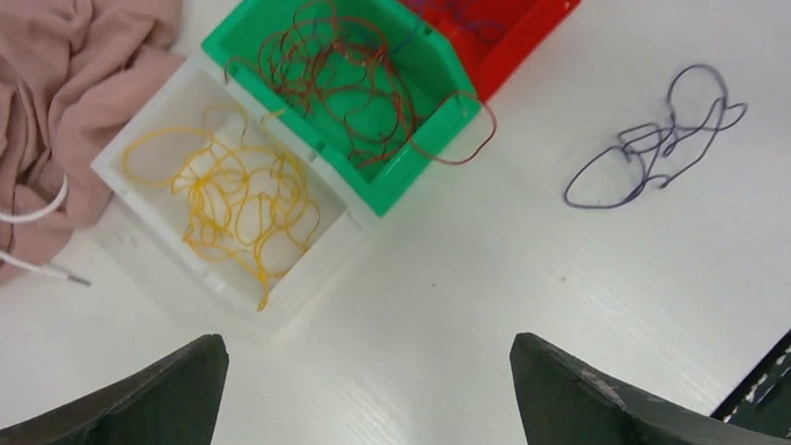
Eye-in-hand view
If you cut the photo in half but wanted to keep the part of the pink garment at [33, 73], which half would you keep, left or right?
Left
Which side should I shove the pink garment at [33, 73] from, left or right, so it slides out of the frame across the closer side edge?
Right
